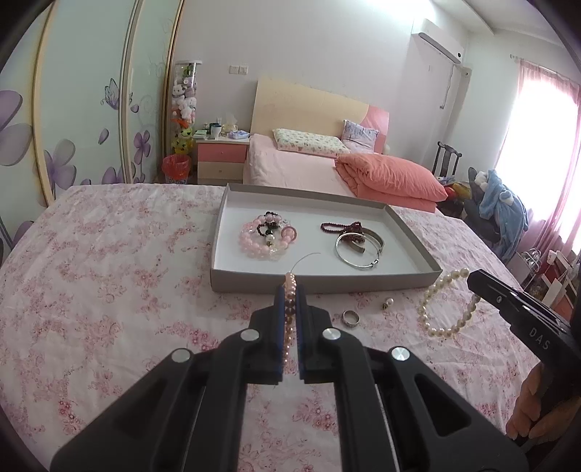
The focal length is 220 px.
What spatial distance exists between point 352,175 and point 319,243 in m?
1.231

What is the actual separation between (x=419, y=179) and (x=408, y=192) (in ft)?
0.461

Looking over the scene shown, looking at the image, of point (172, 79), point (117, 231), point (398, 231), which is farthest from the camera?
point (172, 79)

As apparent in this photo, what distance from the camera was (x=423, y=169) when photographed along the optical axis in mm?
1342

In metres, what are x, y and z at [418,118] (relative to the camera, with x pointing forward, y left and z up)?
(2.208, -1.651, 1.512)

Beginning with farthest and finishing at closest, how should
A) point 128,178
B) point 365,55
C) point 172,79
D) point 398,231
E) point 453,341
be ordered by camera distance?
point 365,55
point 172,79
point 128,178
point 398,231
point 453,341

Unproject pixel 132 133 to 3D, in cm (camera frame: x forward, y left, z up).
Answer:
(114.9, 110.0, 72.1)

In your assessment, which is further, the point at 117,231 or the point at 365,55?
the point at 365,55

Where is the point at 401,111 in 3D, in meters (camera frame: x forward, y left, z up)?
(2.128, -1.344, 1.510)

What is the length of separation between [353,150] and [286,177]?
3.398 ft

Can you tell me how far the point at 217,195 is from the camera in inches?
15.66

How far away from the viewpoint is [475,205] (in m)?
1.559

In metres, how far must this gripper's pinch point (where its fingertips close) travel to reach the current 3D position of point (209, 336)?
0.111

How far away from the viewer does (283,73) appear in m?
1.723

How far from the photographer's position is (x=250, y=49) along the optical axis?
4.950 feet

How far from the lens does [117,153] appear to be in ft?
3.405

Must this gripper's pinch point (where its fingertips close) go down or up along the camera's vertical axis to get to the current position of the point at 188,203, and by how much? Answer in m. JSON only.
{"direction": "up", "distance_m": 0.093}

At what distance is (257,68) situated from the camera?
1653 mm

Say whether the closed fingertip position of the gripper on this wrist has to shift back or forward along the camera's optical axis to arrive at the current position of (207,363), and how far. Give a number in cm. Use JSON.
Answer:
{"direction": "back", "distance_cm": 6.8}

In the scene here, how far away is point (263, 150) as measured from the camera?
1653 mm

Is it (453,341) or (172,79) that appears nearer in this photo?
(453,341)

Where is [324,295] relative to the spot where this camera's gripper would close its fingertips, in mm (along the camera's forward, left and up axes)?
(125, -41, -35)

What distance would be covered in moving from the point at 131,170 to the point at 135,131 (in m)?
0.293

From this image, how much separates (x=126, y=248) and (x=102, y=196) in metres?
0.198

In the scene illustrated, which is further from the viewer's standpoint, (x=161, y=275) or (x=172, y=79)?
(x=172, y=79)

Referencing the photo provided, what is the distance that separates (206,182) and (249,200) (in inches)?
68.63

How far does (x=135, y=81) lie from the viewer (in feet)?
3.106
